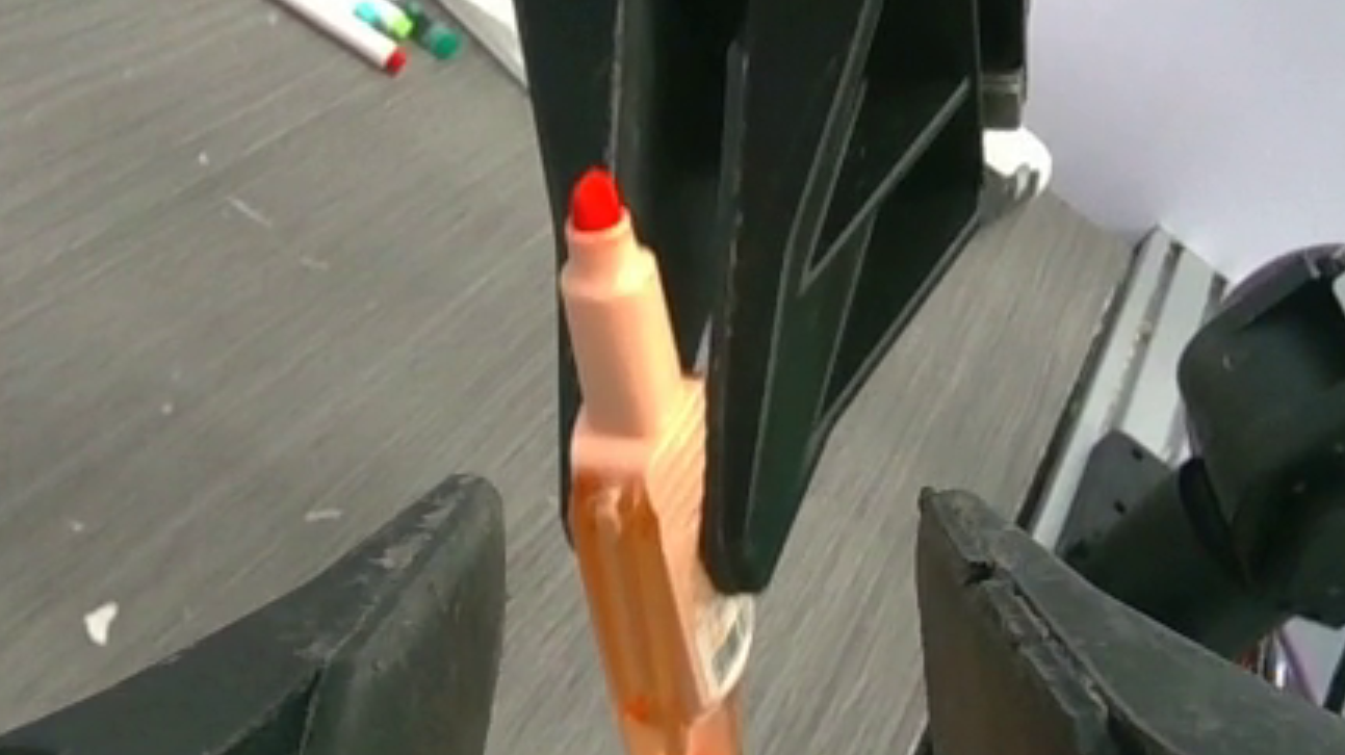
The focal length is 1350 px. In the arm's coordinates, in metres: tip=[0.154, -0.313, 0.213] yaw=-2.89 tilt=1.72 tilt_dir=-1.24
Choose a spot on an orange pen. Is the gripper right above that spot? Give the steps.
Orange pen: pixel (669, 628)
Where the gripper would land: (654, 589)
Gap right in the image ≈ 0.006 m
Gap up in the image ≈ 0.003 m
Image right, in the arm's axes = (cos(yaw), sin(yaw)) = (cos(-2.89), sin(-2.89)) = (-0.969, -0.249)
Image up, in the arm's axes = (-sin(yaw), cos(yaw)) = (0.249, -0.969)
Move = gap right × image right + gap up × image up = 0.006 × (-0.969, -0.249) + 0.003 × (0.249, -0.969) = (-0.005, -0.004) m
Goal = tip + move = (0.154, -0.313) + (-0.005, -0.004) = (0.149, -0.317) m
Distance to move = √((-0.005)² + (-0.004)²) = 0.006 m
Lined up (within 0.02 m)? 0.006 < 0.02, so yes
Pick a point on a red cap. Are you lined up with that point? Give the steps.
Red cap: pixel (597, 213)
Where the gripper would land: (654, 589)
Gap right in the image ≈ -0.024 m
Gap up in the image ≈ 0.015 m
Image right, in the arm's axes = (cos(yaw), sin(yaw)) = (cos(-2.89), sin(-2.89)) = (-0.969, -0.249)
Image up, in the arm's axes = (-sin(yaw), cos(yaw)) = (0.249, -0.969)
Move = gap right × image right + gap up × image up = -0.024 × (-0.969, -0.249) + 0.015 × (0.249, -0.969) = (0.027, -0.009) m
Goal = tip + move = (0.154, -0.313) + (0.027, -0.009) = (0.181, -0.322) m
Distance to move = √(0.027² + (-0.009)²) = 0.028 m
Lined up (within 0.02 m)? 0.028 ≥ 0.02, so no
